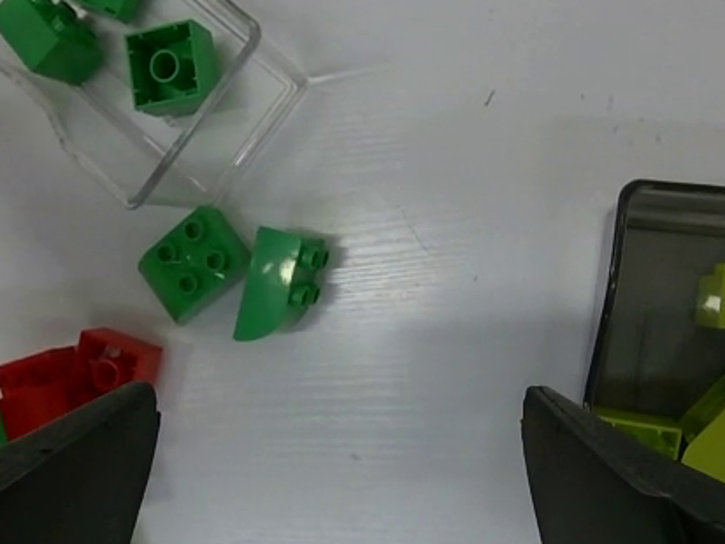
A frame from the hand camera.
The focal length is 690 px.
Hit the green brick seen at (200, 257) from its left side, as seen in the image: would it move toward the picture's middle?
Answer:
yes
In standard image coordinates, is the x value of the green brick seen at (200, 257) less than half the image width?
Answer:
yes
